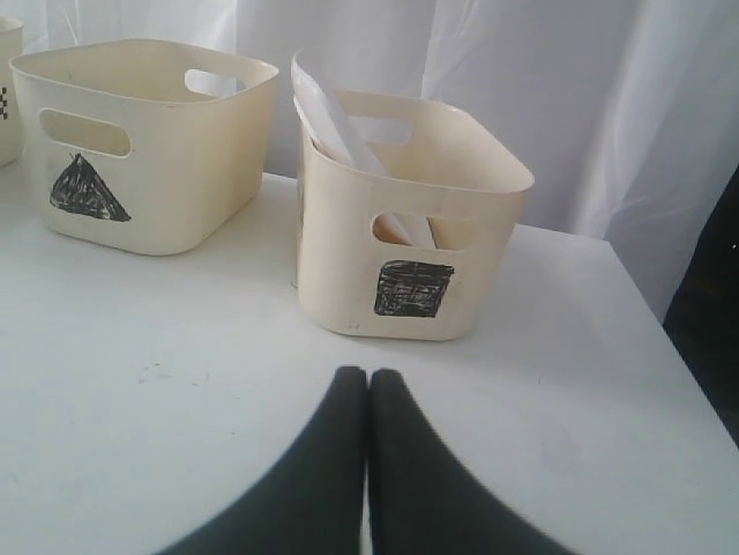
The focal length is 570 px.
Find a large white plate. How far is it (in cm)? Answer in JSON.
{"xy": [328, 109], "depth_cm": 38.4}
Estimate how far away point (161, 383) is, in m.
0.39
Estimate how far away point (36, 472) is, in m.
0.32
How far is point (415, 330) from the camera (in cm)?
46.6
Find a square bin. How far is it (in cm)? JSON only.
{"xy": [404, 220], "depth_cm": 43.5}
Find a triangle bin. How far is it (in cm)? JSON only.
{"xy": [143, 143], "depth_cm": 45.6}
